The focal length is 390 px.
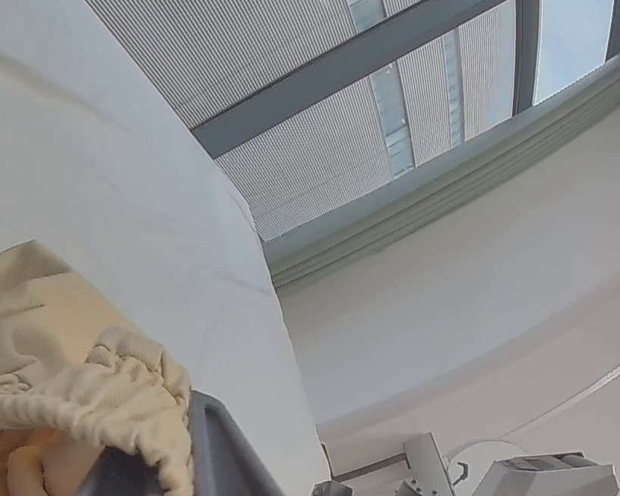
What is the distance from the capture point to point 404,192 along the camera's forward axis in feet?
6.41

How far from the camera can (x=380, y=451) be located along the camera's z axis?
238.5 cm

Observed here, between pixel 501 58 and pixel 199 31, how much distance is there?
4.745ft

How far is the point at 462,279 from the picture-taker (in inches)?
84.91

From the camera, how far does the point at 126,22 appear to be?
1019 mm

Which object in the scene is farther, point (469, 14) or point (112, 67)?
point (469, 14)

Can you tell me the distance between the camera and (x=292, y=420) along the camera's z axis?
1011 millimetres

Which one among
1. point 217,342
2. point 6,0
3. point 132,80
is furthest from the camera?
point 132,80

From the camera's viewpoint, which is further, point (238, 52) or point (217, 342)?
point (238, 52)

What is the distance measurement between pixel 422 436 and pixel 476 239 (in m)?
1.08

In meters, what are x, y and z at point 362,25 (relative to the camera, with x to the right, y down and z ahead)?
(0.248, -0.845, 1.437)

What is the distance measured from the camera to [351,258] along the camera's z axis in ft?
7.30

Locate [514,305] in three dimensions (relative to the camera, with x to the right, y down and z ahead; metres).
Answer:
(1.055, 0.304, 2.044)

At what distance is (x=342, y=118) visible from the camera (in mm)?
1639

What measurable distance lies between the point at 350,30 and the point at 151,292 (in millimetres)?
1327

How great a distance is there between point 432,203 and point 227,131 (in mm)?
1193

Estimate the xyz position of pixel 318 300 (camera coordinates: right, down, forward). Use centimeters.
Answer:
(5.4, 29.1, 226.8)

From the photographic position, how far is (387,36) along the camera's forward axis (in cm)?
143.5

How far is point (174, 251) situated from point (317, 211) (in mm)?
1411

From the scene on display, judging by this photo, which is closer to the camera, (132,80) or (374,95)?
(132,80)

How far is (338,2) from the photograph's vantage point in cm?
131.4

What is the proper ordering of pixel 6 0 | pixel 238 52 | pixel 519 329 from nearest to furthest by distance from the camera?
pixel 6 0
pixel 238 52
pixel 519 329

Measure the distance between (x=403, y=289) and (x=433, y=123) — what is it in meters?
0.86
